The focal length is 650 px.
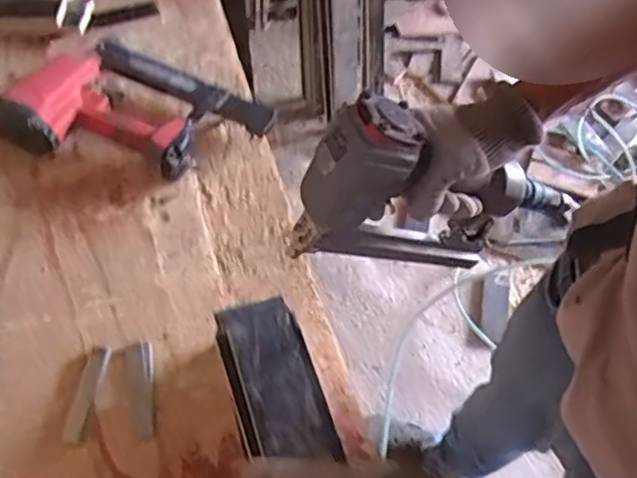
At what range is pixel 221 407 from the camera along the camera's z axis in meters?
0.742

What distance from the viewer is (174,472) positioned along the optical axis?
0.701 meters

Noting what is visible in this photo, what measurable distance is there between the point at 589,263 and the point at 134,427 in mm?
512

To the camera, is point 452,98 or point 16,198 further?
point 452,98

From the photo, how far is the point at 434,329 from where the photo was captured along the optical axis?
157.8cm

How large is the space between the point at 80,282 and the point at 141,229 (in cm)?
10.8

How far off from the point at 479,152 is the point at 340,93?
1593mm

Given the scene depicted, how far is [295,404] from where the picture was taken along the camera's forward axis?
0.583m

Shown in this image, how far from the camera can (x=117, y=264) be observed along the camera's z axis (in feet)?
2.793

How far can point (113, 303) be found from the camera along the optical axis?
2.668ft

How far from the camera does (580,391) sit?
463mm

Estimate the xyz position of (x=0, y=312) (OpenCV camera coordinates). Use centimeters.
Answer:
(-38.7, 9.0, 79.7)

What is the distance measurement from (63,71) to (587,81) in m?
0.732

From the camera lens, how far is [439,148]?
50.0 centimetres

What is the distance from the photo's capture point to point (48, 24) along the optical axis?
1086 millimetres

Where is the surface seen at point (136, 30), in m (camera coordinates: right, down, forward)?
(-0.308, -0.353, 1.116)

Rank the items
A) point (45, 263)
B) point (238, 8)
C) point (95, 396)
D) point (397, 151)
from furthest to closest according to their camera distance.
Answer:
1. point (238, 8)
2. point (45, 263)
3. point (95, 396)
4. point (397, 151)

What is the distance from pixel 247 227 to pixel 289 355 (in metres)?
0.325

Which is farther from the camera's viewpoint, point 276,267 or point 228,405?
point 276,267

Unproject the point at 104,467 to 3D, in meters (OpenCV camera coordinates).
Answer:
(-0.231, 0.248, 0.700)

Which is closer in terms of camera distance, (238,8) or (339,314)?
(339,314)

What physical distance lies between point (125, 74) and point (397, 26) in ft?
4.406

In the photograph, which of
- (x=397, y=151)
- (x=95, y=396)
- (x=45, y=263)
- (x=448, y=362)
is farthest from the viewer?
(x=448, y=362)
